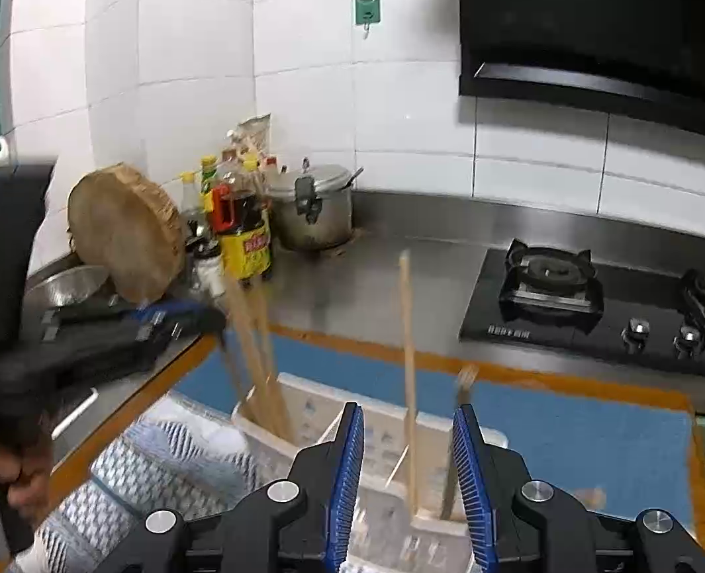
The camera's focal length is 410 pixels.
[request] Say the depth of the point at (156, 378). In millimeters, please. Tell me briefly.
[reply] Roughly 583 millimetres from the viewpoint.
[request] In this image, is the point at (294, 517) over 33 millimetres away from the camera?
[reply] yes
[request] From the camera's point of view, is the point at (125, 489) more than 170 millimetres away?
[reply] yes
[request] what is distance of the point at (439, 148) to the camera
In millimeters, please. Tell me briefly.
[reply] 981 millimetres from the camera.
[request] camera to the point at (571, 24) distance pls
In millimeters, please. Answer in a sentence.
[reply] Its depth is about 650 millimetres.
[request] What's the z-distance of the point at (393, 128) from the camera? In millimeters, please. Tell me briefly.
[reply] Close to 1008 millimetres.
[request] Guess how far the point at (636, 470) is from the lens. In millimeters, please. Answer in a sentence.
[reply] It's 324 millimetres away.
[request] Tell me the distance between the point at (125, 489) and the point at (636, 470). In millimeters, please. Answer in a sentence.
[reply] It's about 569 millimetres.
